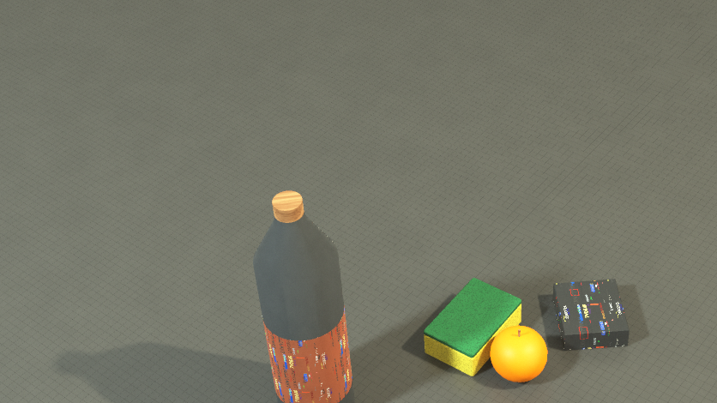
the camera and the bottle seen at column 304, row 315 more than 3 feet apart? True or false? true
Check: the box seen at column 590, row 315 nearer than 2.5 feet to camera? True or false? false
How long would a straight line from the box seen at column 590, row 315 to the sponge seen at column 471, row 326 be? 0.5 feet
Am I right that the sponge seen at column 471, row 326 is closer to the camera than pixel column 11, row 58, or not? True or false? true
Say how far the bottle seen at column 304, row 315 is from pixel column 11, row 58. 3.2 feet
